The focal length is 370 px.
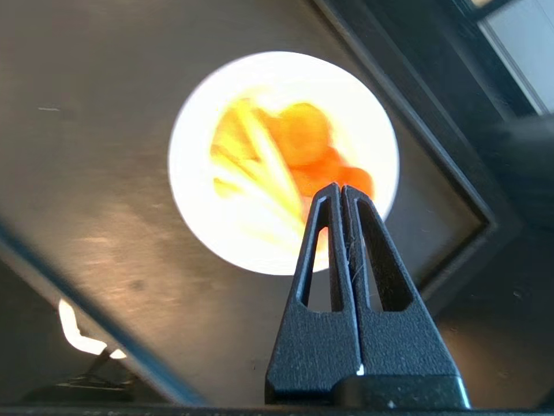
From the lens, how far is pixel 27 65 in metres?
0.231

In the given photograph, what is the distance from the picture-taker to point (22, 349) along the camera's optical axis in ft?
0.816

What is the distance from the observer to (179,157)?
19.9 cm

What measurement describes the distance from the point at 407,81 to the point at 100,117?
0.657ft

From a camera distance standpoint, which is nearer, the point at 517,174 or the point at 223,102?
the point at 223,102

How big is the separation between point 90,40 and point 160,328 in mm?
182

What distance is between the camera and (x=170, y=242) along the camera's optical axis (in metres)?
0.245

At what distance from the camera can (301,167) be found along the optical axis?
0.770 feet

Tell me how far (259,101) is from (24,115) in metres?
0.139

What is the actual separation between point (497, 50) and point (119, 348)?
1.097 feet

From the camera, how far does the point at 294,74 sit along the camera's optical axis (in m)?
0.212

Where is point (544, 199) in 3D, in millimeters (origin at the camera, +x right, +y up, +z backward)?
(209, 7, -271)

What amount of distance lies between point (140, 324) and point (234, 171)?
11.6 cm

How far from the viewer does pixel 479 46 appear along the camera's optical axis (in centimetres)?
25.9

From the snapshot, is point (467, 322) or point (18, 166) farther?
point (467, 322)

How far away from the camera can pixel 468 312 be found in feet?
0.884

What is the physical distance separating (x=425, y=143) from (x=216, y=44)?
153 mm

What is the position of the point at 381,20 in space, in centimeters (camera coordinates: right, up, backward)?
(7.2, 12.9, -25.0)

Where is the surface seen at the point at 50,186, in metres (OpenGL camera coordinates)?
(-0.136, 0.013, -0.237)

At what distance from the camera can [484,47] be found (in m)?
0.259

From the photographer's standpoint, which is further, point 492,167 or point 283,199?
point 492,167
